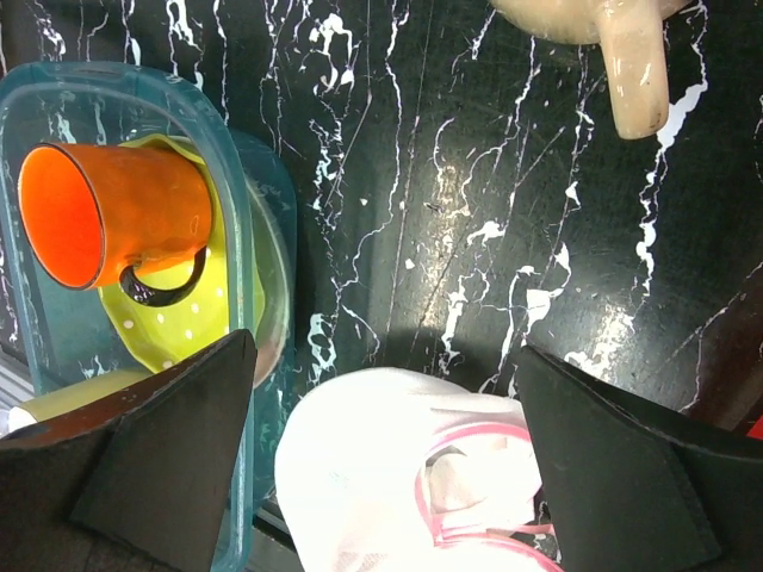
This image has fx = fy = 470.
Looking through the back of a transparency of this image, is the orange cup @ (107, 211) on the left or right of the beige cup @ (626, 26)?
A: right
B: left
A
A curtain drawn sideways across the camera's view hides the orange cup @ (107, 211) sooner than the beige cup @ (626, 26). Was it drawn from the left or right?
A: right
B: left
B
